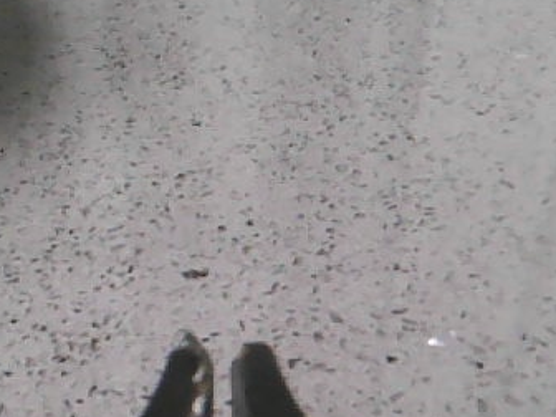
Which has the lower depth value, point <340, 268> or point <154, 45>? point <340, 268>
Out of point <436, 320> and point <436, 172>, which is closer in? point <436, 320>
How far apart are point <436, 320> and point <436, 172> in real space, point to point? 56 millimetres
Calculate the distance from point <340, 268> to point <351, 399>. 38 millimetres
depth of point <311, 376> 172 millimetres
